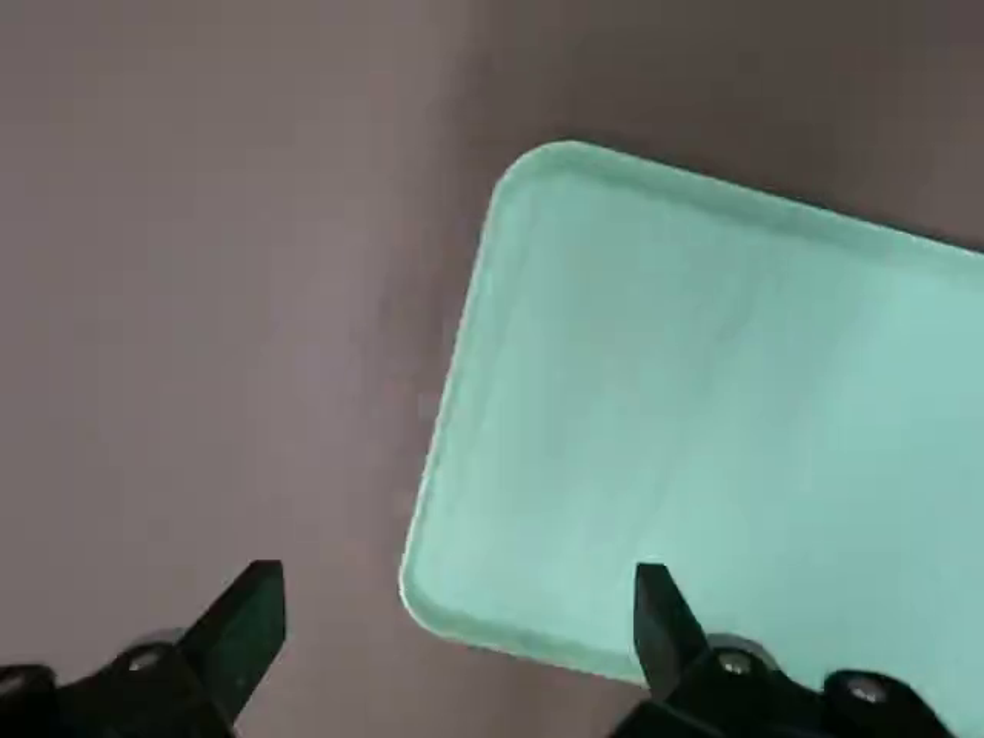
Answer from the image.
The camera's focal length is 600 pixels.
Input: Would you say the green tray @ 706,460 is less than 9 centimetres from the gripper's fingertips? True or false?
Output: false
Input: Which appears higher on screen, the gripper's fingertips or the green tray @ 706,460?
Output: the green tray @ 706,460
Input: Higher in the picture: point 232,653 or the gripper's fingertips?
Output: the gripper's fingertips
